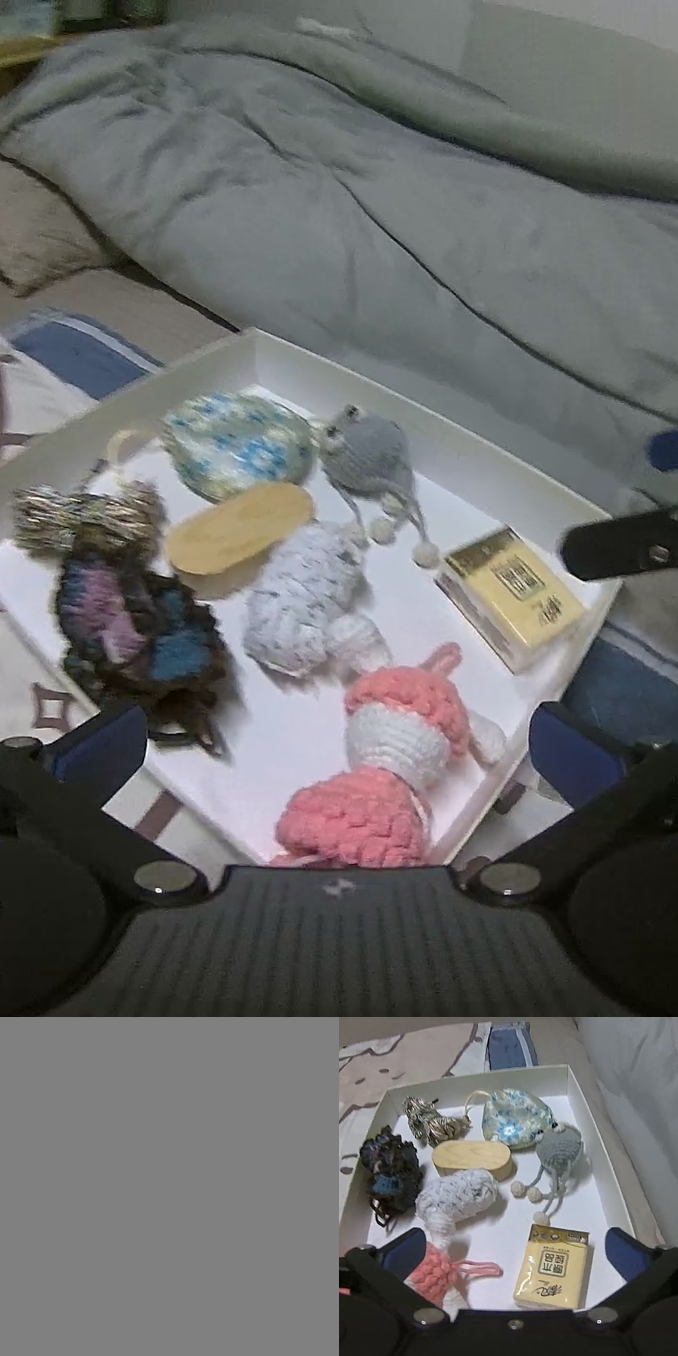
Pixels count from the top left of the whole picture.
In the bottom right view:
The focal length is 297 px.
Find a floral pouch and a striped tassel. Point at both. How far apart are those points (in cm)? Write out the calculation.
Floral pouch: at (516, 1122), depth ≈ 34.8 cm
Striped tassel: at (428, 1120), depth ≈ 35.6 cm
Gap across the image ≈ 10.9 cm
Depth gap = 35.6 - 34.8 = 0.8 cm
Total distance = √(gap across the image² + depth gap²) = √(10.9² + 0.8²) = 10.9 cm
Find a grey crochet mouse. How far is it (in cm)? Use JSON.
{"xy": [559, 1152], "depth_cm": 29.9}
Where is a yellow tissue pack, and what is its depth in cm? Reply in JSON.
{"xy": [554, 1273], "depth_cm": 22.8}
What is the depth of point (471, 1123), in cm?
39.1
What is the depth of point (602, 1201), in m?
0.30
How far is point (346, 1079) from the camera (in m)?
0.52
